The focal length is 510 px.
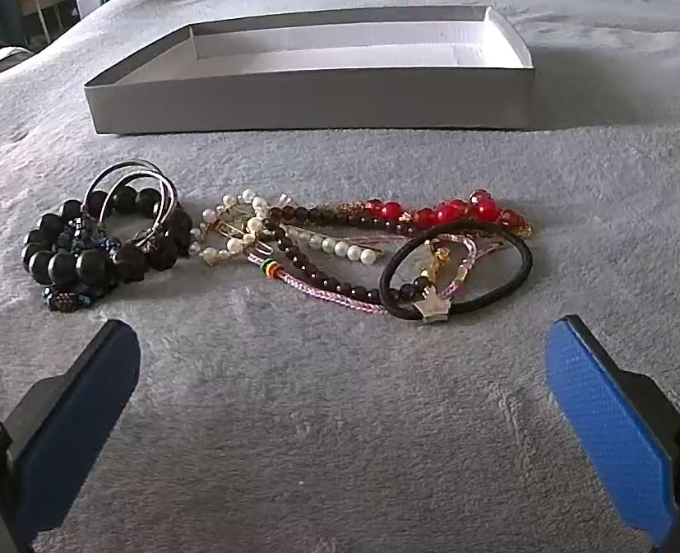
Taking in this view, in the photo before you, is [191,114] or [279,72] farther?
[191,114]

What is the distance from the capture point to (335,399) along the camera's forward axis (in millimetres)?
142

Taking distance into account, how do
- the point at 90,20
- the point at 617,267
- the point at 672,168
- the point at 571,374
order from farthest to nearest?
the point at 90,20 → the point at 672,168 → the point at 617,267 → the point at 571,374

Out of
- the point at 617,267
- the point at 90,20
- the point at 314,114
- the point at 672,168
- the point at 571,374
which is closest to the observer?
the point at 571,374

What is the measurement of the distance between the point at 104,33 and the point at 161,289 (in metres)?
0.587

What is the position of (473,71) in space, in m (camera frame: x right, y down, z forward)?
(0.074, -0.110, 0.253)

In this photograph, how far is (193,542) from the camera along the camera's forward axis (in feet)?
0.353

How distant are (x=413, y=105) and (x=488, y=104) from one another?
44 millimetres

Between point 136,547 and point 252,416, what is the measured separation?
50mm

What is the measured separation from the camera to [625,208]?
202mm

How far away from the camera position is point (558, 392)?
0.107 m

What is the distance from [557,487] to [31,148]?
0.383m

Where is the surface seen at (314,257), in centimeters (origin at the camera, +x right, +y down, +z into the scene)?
(-1.0, -0.7, 19.7)

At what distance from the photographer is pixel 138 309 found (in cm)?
17.6

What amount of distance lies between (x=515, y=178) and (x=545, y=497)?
6.44 inches

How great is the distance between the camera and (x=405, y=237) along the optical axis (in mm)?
204

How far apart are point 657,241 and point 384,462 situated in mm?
143

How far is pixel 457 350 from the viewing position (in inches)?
6.03

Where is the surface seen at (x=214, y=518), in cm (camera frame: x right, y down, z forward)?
(-3.0, 6.1, 11.3)

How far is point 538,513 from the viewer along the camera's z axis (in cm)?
10.8

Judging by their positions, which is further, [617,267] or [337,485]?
[617,267]

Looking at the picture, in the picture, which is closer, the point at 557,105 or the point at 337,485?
the point at 337,485

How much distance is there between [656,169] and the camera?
0.745ft
